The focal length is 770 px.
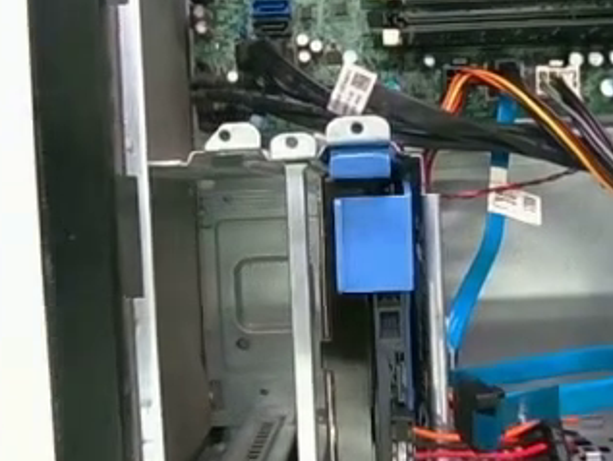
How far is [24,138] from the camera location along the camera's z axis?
15.11 inches

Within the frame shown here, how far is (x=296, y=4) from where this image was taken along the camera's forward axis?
13.82 inches

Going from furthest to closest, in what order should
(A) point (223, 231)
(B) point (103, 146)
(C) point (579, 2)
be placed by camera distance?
(A) point (223, 231) → (C) point (579, 2) → (B) point (103, 146)

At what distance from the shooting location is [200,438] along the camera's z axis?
0.34 m

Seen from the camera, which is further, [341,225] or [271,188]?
[271,188]

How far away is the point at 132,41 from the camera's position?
0.20 m

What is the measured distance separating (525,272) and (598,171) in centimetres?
8.8

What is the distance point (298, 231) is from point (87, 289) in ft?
0.19

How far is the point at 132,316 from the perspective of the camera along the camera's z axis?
20.8 cm

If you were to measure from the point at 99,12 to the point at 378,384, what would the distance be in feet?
0.41

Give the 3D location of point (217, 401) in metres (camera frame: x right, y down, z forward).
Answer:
(-0.042, 0.082, 0.373)

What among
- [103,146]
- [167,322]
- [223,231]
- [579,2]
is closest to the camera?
[103,146]

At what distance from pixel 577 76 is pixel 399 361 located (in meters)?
0.17

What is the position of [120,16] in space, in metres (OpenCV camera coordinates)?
(-0.048, -0.056, 0.205)

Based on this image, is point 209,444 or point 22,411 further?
point 22,411

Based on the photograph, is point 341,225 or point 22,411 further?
point 22,411

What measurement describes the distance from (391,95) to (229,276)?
0.14 m

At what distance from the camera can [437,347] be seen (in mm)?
223

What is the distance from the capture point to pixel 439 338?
0.22 meters

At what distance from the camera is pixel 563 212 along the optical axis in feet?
1.19

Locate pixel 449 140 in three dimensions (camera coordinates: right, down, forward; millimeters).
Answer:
(55, -34, 290)

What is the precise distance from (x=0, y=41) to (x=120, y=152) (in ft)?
0.71

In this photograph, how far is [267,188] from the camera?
36.8cm
